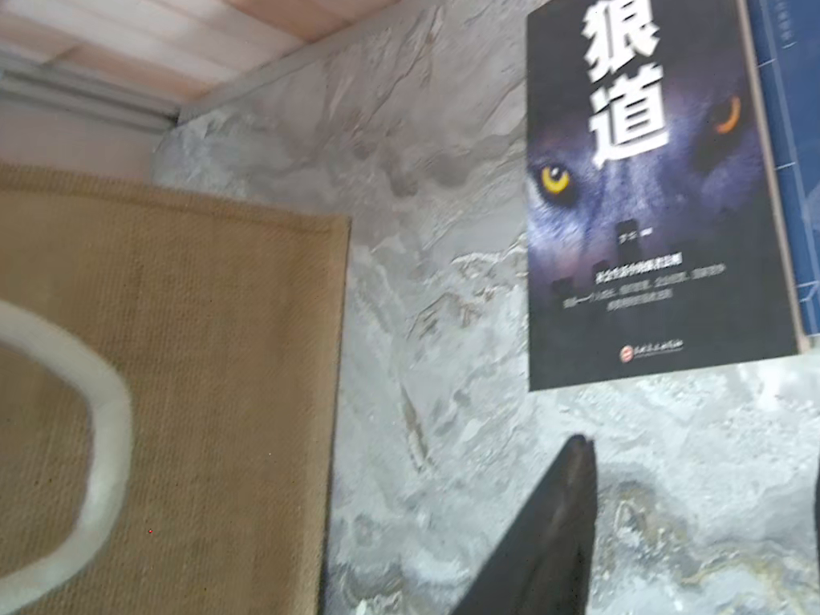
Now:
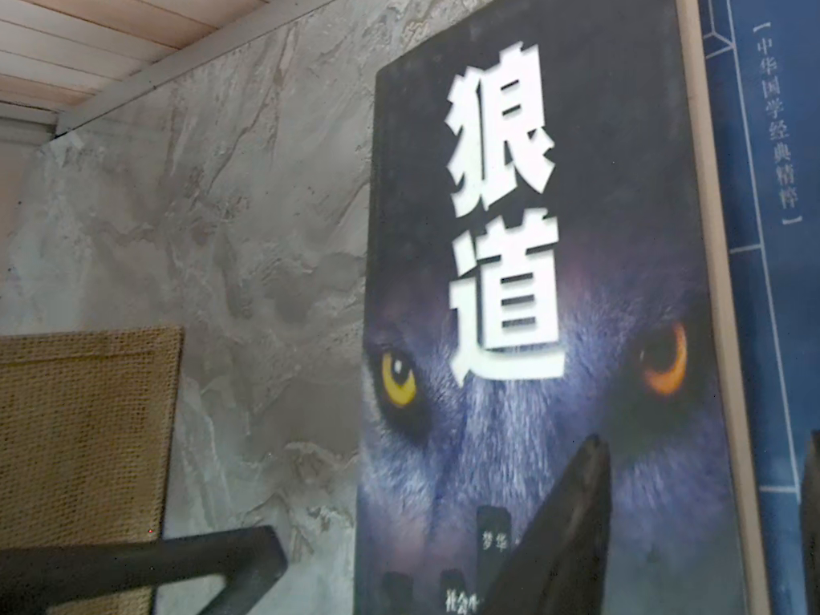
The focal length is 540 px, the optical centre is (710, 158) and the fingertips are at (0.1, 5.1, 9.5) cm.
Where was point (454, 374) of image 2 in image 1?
[595, 164]
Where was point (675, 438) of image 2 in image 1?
[733, 150]
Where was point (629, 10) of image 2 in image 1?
out of view
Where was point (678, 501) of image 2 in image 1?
[735, 178]
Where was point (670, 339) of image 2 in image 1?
[729, 105]
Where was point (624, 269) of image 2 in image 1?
[703, 80]
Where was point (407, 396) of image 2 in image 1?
[562, 185]
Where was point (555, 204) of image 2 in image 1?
[660, 59]
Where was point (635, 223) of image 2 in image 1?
[708, 55]
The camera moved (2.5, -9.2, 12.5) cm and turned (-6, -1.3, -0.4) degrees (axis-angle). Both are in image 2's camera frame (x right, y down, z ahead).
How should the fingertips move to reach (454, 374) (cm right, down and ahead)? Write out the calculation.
Match in image 1: (595, 164)
Lens distortion: small
Corrected for the turn = (595, 164) rotated by (6, 1.3, 0.4) degrees = (607, 107)
Shift in y = 107 - 374 = -267 px
Pixels from centre = 107 - 158 = -51 px
Depth = (focal length * move down - pixels from centre * move ahead) / shift = (540 * (-9.2) - (-51) * 12.5) / (-267) = (-4968 - (-637.5)) / (-267) = -4330.5 / (-267) = 16.2 cm
Right of the camera: about -7.7 cm
Down from the camera: about 6.1 cm
Offset = (right, down, depth) - fingertips = (-7.7, 6.1, 16.2) - (0.1, 5.1, 9.5) = (-7.8, 1.0, 6.7) cm
Between the fingers? no
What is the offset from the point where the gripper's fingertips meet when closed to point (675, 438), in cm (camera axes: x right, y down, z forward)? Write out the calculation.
Match in image 1: (733, 150)
Lens distortion: small
Corrected for the turn = (733, 150) rotated by (6, 1.3, 0.4) degrees = (746, 93)
Shift in y = 93 - 438 = -345 px
Pixels from centre = 93 - 158 = -65 px
Depth = (focal length * move down - pixels from centre * move ahead) / shift = (540 * (-9.2) - (-65) * 12.5) / (-345) = (-4968 - (-812.5)) / (-345) = -4155.5 / (-345) = 12.0 cm
Right of the camera: about -0.8 cm
Down from the camera: about 5.9 cm
Offset = (right, down, depth) - fingertips = (-0.8, 5.9, 12.0) - (0.1, 5.1, 9.5) = (-0.9, 0.8, 2.5) cm
Between the fingers? no
